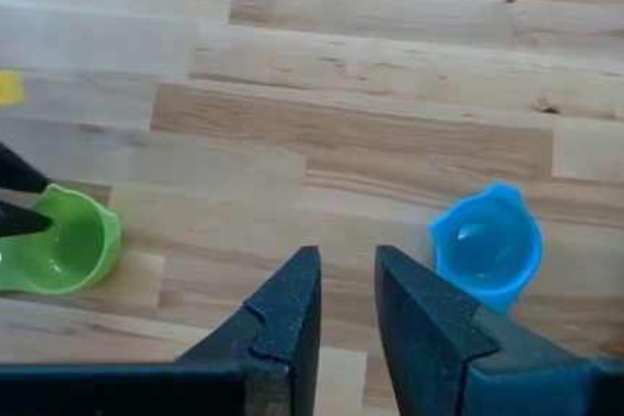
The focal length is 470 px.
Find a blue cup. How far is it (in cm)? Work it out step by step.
Position in the image: (488, 247)
Edges: (446, 210), (536, 270)
Span in the image = √((536 - 446)² + (270 - 210)²) = 108 px
True span ≈ 6.3 cm
Distance from the camera = focal length × true span / span in the image = 470 × 6.3 / 108 = 27.4 cm
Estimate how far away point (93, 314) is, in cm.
31.9
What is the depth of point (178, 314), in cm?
31.5
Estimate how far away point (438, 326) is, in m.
0.068
